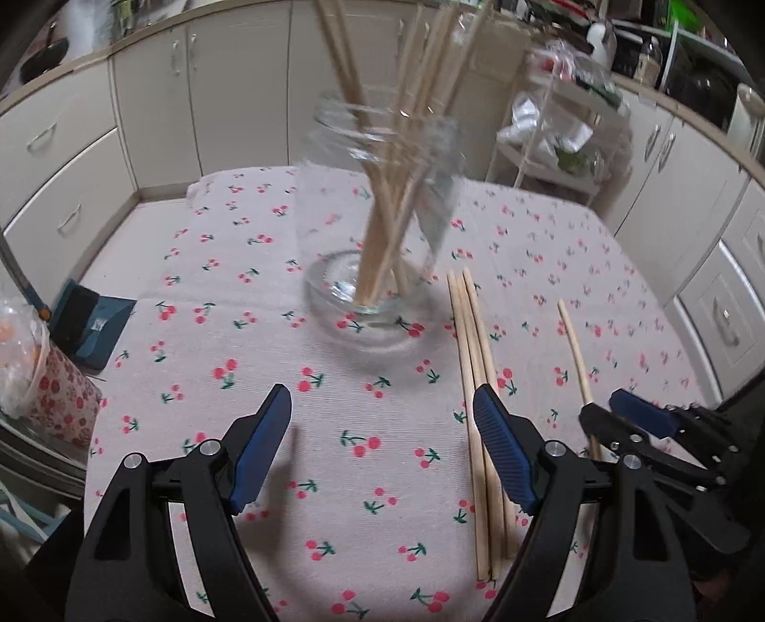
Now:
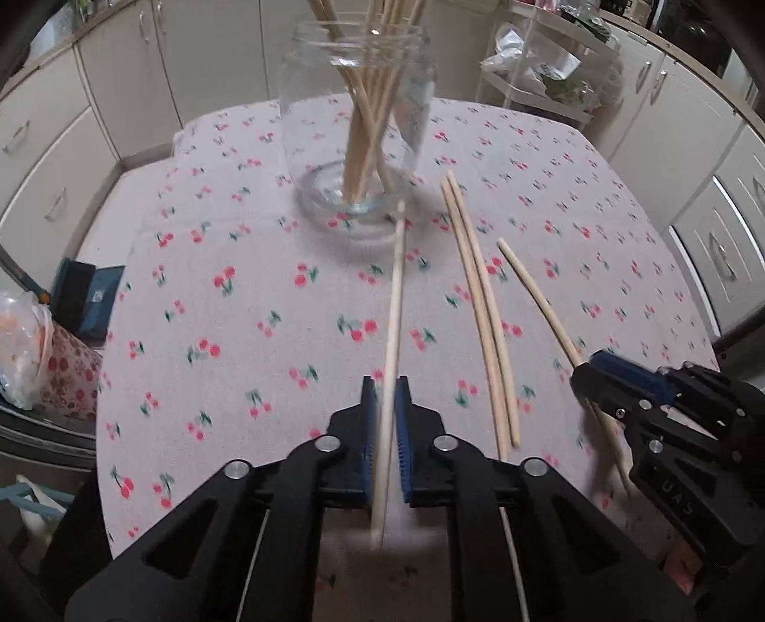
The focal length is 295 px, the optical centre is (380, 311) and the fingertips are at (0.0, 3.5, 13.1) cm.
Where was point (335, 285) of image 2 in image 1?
[340, 396]
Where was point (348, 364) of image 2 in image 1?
[349, 481]
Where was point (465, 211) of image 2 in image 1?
[479, 315]
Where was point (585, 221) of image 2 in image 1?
[597, 318]
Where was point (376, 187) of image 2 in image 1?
[390, 285]
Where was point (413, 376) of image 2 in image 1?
[414, 498]
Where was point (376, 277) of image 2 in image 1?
[384, 390]
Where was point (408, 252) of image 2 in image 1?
[418, 363]
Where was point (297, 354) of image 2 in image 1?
[296, 464]
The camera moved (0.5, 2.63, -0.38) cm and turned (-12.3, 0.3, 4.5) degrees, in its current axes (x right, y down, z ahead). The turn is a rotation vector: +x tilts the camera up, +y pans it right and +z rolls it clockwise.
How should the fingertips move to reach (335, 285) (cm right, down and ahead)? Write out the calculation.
Same point in image 1: (340, 396)
Lens distortion: small
Corrected for the turn = (340, 396) rotated by (12.3, -0.3, -4.5) degrees = (344, 333)
Shift in y = 333 - 285 = 48 px
Pixels from centre = 333 - 311 = 22 px
Depth = (focal length × move down - pixels from centre × move ahead) / shift = (295 × 2.63 - 22 × (-0.38)) / 48 = (775.85 - (-8.36)) / 48 = 784.21 / 48 = 16.3 cm
Right of the camera = (x - centre x) × depth / focal length = (335 - 380) × 16.3 / 295 = -2.5 cm
Down from the camera = (y - centre y) × depth / focal length = (285 - 311) × 16.3 / 295 = -1.4 cm
From the fingertips = (right, down, depth) - fingertips = (-2.5, -1.4, 16.3) - (0.0, 3.5, 13.1) = (-2.5, -4.9, 3.2) cm
Would closing now pinch that exact spot? no
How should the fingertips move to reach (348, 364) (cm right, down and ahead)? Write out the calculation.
Same point in image 1: (349, 481)
Lens distortion: too large to triangulate
Depth by eye ≈ 13.5 cm
Right of the camera = (x - centre x) × depth / focal length = (348 - 380) × 13.5 / 295 = -1.5 cm
Down from the camera = (y - centre y) × depth / focal length = (364 - 311) × 13.5 / 295 = 2.4 cm
From the fingertips = (right, down, depth) - fingertips = (-1.5, 2.4, 13.5) - (0.0, 3.5, 13.1) = (-1.5, -1.1, 0.4) cm
Would closing now pinch that exact spot? maybe
